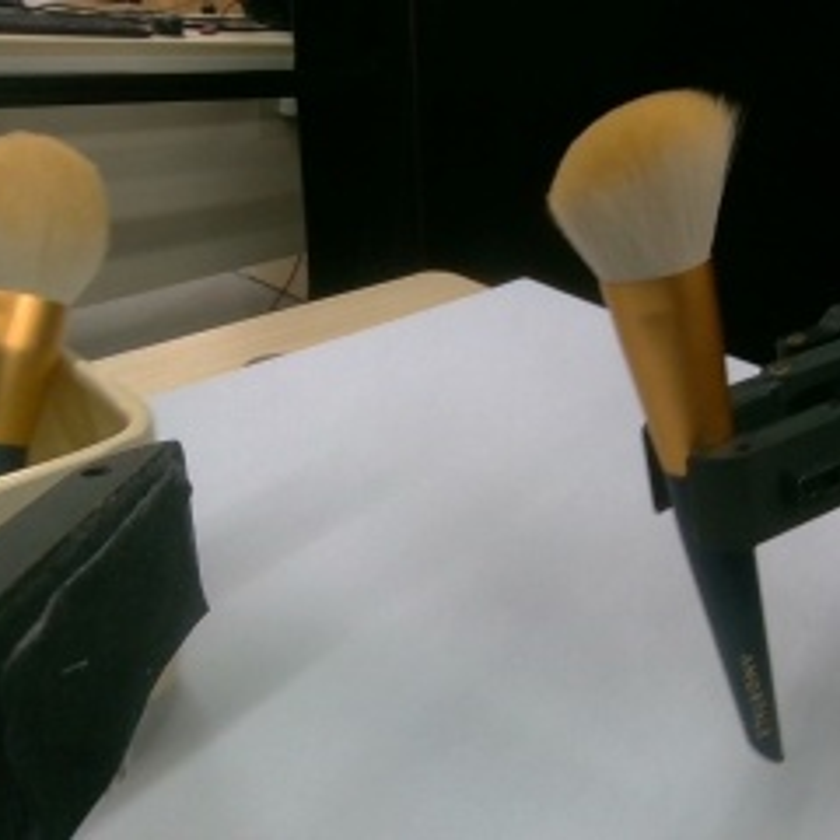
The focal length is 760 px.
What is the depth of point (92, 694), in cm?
6.9
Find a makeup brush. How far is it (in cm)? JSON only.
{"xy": [22, 201], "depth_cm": 21.9}
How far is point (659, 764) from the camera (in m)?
0.261
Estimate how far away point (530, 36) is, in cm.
122.2
